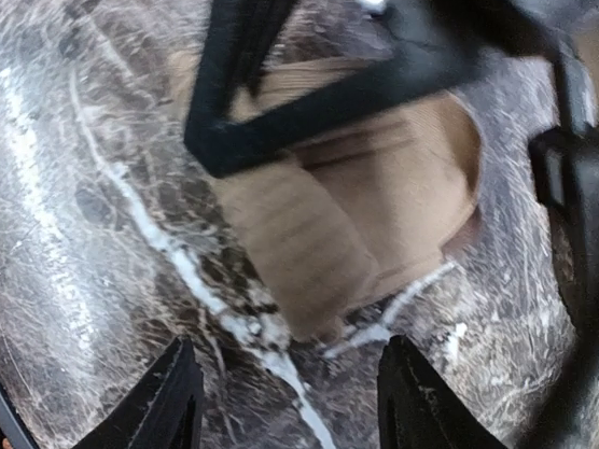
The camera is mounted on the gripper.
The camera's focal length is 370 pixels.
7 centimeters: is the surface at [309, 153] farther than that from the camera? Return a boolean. true
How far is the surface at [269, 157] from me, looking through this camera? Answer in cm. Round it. Looks like 9 centimeters.
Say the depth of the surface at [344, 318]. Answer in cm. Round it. It's about 13 centimeters away.
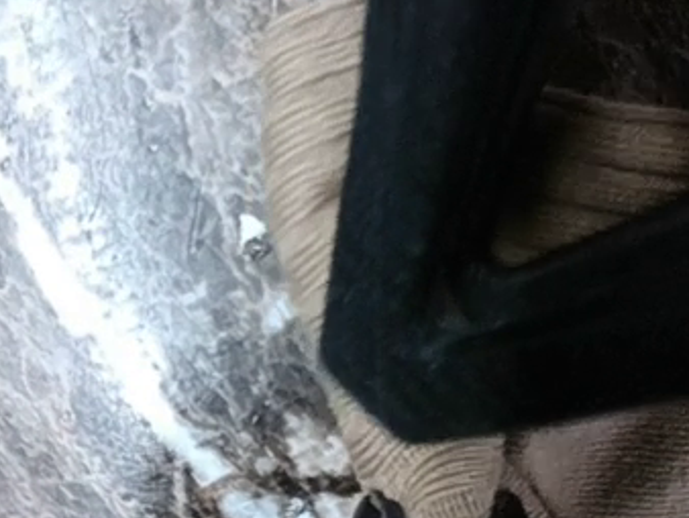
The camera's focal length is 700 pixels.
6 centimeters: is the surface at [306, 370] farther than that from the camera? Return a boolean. true
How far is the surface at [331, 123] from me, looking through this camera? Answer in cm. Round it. Looks like 8 centimeters.
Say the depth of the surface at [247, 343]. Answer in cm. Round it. It's about 9 centimeters away.
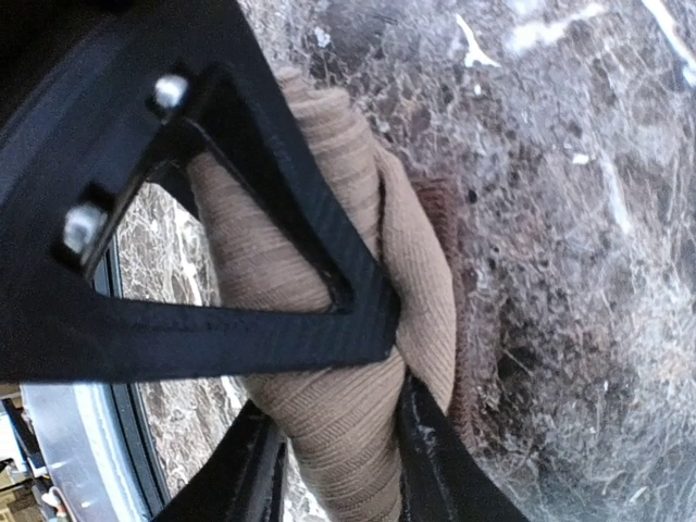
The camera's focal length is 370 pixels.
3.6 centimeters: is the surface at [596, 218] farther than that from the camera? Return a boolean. true
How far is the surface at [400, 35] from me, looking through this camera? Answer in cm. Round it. Looks like 9 centimeters.
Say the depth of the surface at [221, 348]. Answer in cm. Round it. It's about 5 centimeters away.
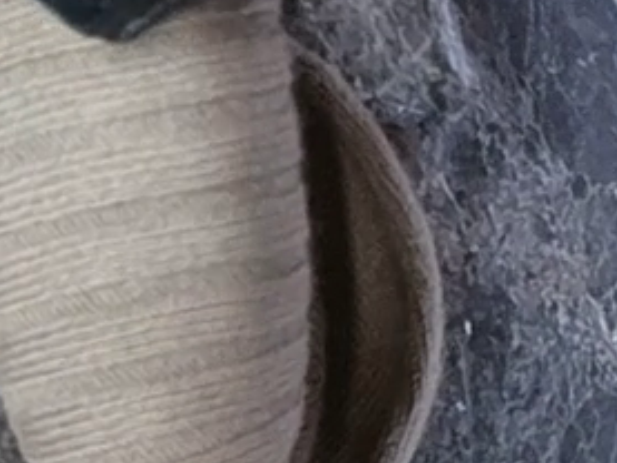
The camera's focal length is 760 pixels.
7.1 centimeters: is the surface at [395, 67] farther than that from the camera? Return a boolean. true
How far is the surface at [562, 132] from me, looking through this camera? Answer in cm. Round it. Looks like 11 centimeters.
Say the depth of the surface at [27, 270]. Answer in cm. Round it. It's about 6 centimeters away.
